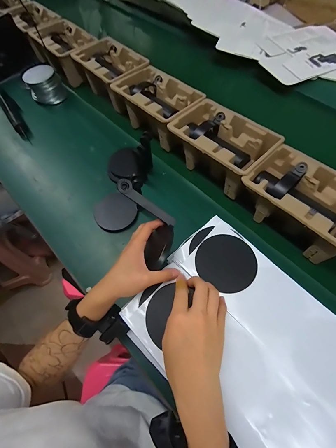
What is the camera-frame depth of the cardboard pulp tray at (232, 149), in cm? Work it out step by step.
Edges: (181, 114), (256, 166)
Actual size across the view ~ 22.0 cm
Size in the image = sqrt((256 - 181)**2 + (166 - 114)**2) = 91 px
Focal length ~ 230 px
Depth = focal length * actual size / size in the image = 230 * 22.0 / 91 = 55.6 cm
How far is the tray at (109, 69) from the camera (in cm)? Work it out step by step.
Edges: (71, 53), (149, 63)
Actual size across the view ~ 25.0 cm
Size in the image = sqrt((149 - 71)**2 + (63 - 53)**2) = 79 px
Depth = focal length * actual size / size in the image = 230 * 25.0 / 79 = 72.8 cm
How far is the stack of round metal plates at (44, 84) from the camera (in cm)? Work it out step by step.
Edges: (34, 65), (56, 104)
Actual size across the view ~ 14.4 cm
Size in the image = sqrt((56 - 34)**2 + (104 - 65)**2) = 45 px
Depth = focal length * actual size / size in the image = 230 * 14.4 / 45 = 73.6 cm
